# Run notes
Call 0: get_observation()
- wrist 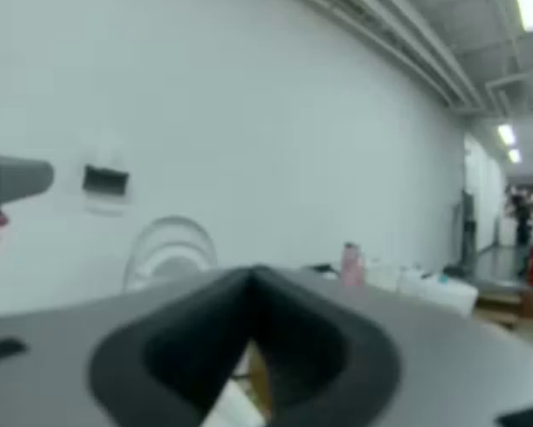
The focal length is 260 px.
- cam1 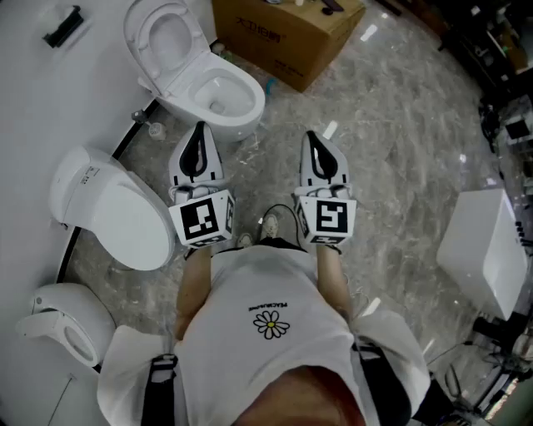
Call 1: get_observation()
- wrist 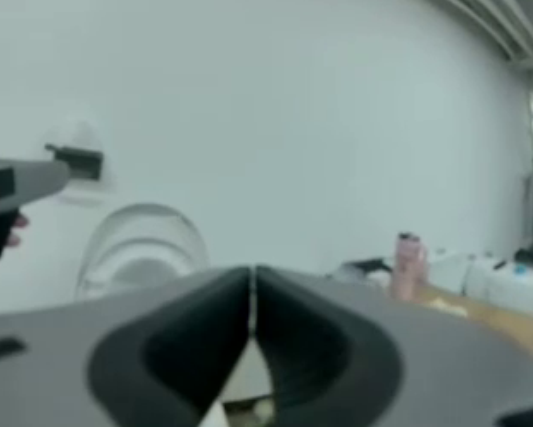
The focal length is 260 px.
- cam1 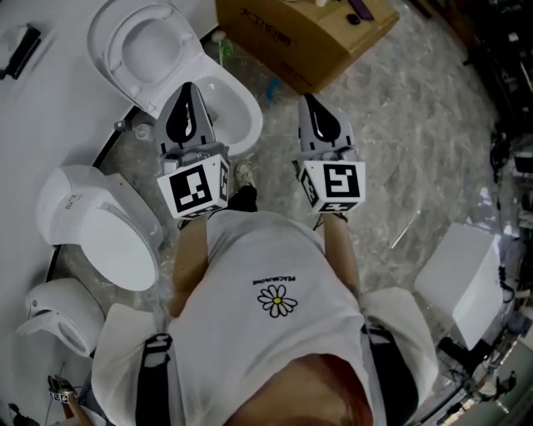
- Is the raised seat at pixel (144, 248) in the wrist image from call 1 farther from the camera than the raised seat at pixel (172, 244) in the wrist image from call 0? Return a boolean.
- false
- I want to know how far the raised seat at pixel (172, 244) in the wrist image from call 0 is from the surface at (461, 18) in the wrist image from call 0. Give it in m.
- approx. 3.01 m
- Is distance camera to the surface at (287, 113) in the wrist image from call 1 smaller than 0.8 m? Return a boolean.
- false
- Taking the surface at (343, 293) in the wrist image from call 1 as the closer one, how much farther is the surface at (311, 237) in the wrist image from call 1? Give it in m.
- approx. 1.01 m
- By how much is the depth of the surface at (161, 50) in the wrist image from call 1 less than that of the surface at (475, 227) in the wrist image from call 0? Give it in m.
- 2.45 m
